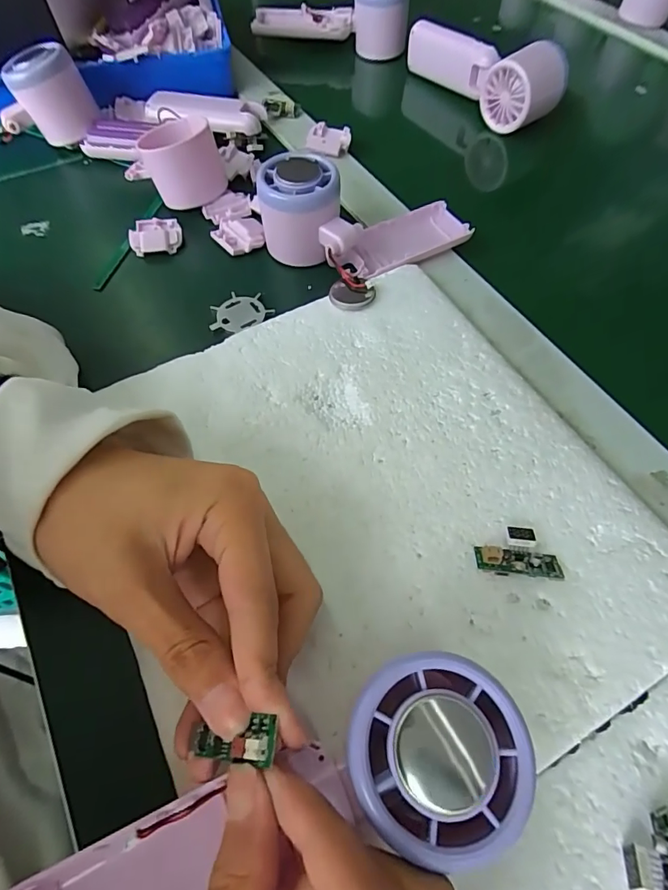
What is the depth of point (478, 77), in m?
0.403
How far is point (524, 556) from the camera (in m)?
0.209
